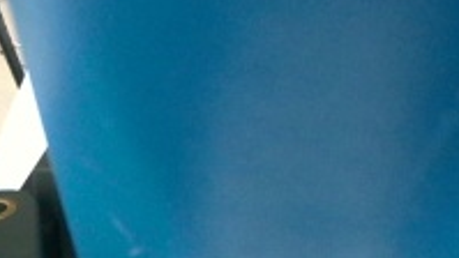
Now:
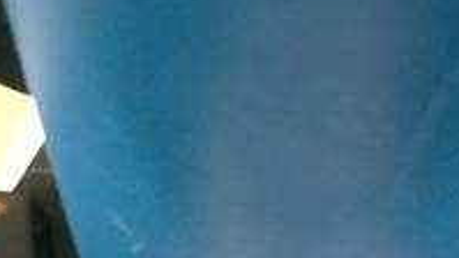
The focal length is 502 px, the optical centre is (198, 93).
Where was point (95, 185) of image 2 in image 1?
moved
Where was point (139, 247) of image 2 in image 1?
moved
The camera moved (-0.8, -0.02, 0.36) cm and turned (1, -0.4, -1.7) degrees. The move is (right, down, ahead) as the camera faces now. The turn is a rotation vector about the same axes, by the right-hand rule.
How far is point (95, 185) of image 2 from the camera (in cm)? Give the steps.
Same point in image 1: it moved, so can't triangulate
Depth ≈ 6.0 cm
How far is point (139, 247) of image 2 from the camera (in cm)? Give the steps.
Same point in image 1: it moved, so can't triangulate
Depth ≈ 6.5 cm
